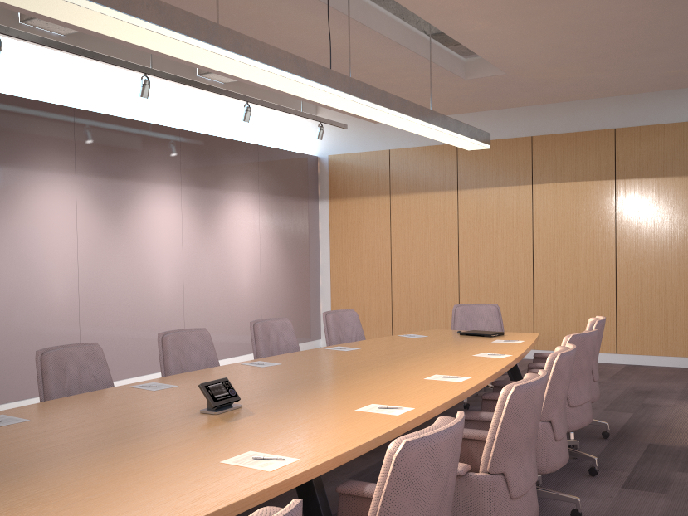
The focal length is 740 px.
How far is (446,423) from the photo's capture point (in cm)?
230

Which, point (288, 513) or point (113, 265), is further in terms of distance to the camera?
point (113, 265)

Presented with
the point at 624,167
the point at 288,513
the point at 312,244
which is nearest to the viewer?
the point at 288,513

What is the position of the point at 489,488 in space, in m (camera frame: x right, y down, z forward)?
(0.57, 0.91, 2.88)

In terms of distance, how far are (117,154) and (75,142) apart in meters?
0.56

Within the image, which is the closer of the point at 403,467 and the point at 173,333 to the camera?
the point at 403,467

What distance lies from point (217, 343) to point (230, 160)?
2421 mm

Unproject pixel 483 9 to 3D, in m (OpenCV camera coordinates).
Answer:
(0.93, -1.66, 4.92)

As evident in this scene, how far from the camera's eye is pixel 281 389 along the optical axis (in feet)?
13.1

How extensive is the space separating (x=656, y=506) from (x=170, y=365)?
321 cm

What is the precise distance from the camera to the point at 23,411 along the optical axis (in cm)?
356

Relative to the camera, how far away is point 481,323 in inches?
290

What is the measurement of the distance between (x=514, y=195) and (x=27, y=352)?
21.0 ft

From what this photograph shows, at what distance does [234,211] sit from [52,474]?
755 centimetres

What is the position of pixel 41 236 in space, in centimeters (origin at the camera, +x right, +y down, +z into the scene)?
(-298, -21, 735)

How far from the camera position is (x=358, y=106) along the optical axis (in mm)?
4610

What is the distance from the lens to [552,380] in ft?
12.3

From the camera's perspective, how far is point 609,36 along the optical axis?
5551 millimetres

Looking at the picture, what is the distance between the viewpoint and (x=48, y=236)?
24.4 feet

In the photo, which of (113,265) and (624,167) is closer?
(113,265)

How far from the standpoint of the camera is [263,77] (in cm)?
384

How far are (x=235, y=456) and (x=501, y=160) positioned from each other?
8.22 metres

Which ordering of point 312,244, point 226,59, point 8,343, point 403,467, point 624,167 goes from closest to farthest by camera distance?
point 403,467 → point 226,59 → point 8,343 → point 624,167 → point 312,244
